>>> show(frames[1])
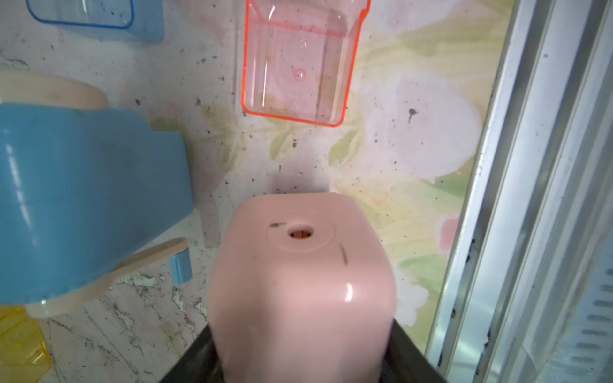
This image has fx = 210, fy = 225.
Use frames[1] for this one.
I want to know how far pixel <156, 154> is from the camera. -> 0.105 metres
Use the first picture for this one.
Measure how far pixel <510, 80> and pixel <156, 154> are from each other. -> 0.201 metres
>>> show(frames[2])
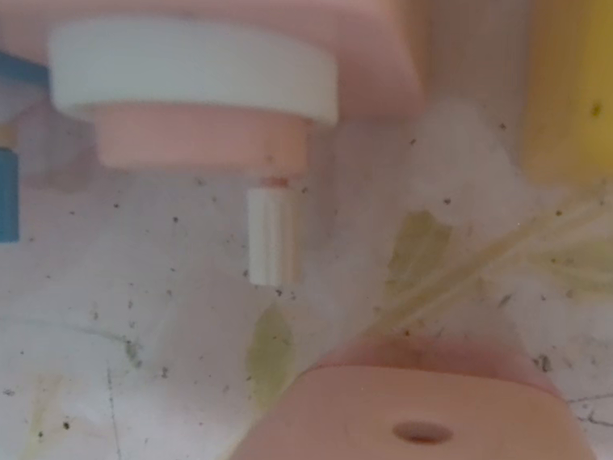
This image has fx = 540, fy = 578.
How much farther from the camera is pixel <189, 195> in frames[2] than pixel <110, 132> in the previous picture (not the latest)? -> 0.062 metres
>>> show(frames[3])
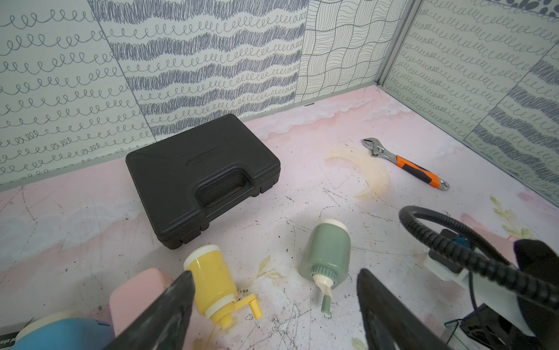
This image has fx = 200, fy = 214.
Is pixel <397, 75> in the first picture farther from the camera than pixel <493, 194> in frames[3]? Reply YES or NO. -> NO
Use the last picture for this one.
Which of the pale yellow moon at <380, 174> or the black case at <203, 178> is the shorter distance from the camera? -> the black case
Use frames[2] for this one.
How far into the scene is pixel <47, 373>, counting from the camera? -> 0.158 metres
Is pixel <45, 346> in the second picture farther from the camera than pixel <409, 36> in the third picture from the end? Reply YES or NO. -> YES
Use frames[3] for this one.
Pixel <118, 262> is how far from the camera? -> 0.307 metres
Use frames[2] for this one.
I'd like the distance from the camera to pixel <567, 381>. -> 0.119 metres
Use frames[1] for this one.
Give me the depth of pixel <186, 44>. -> 0.126 metres
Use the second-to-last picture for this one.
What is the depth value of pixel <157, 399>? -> 0.149 metres
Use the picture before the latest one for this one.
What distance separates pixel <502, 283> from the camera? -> 0.123 metres
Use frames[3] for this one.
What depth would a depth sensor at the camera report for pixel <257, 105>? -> 0.573 metres
